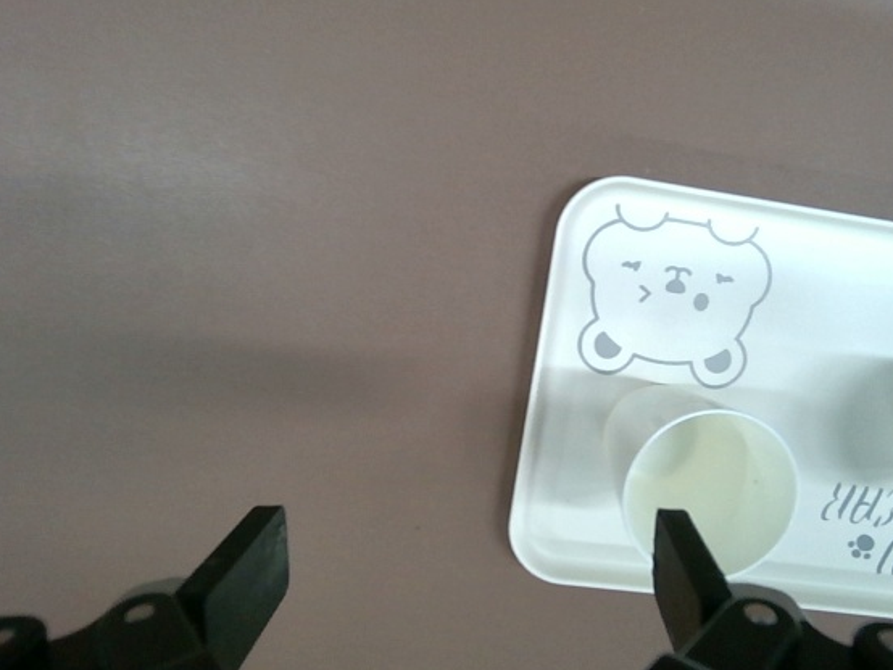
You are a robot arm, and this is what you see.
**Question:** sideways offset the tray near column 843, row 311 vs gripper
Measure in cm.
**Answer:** 19.4 cm right

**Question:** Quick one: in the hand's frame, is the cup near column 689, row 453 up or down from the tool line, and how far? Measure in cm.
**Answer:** 3.4 cm down

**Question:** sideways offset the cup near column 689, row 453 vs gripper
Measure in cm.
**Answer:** 10.9 cm right

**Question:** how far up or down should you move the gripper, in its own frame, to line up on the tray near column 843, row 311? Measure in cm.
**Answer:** 4.4 cm up

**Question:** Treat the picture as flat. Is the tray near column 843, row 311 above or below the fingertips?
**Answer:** above

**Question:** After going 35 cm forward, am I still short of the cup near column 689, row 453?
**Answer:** no

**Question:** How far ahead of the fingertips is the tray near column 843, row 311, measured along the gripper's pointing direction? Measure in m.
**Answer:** approximately 0.183 m

